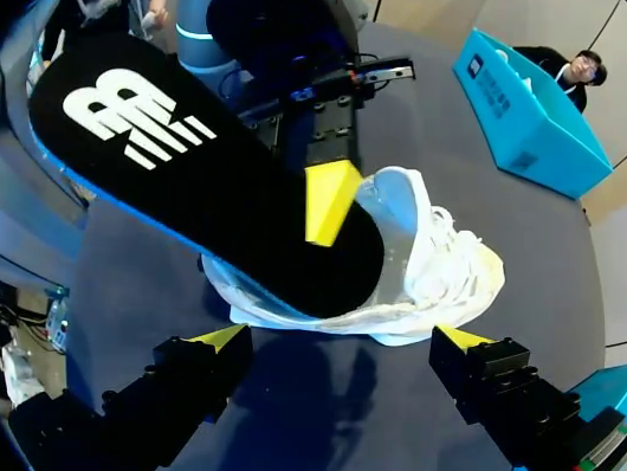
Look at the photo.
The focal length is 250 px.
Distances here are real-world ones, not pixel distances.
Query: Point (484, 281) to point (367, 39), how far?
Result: Approx. 24.7 inches.
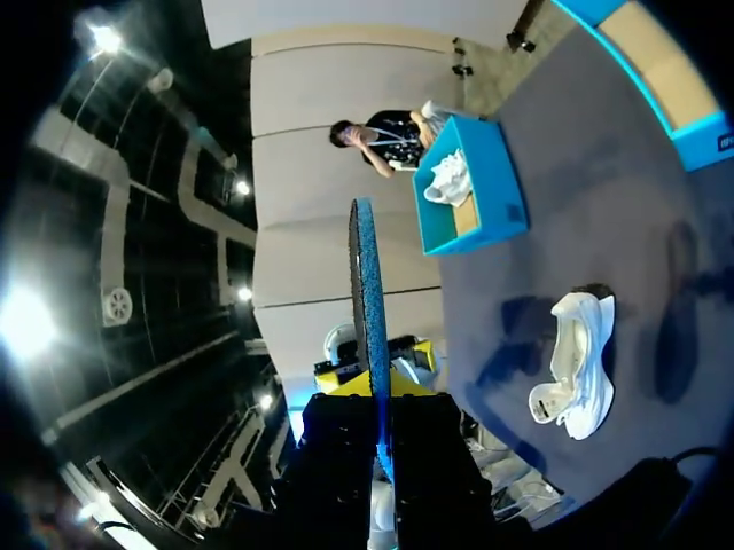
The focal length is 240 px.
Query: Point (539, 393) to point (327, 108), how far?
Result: Approx. 85.8 inches.
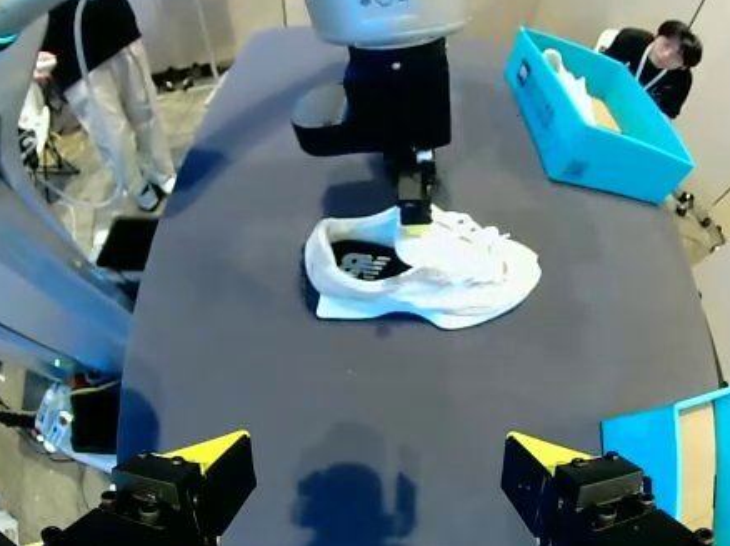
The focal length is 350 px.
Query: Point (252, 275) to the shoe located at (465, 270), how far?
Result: Approx. 10.7 inches.
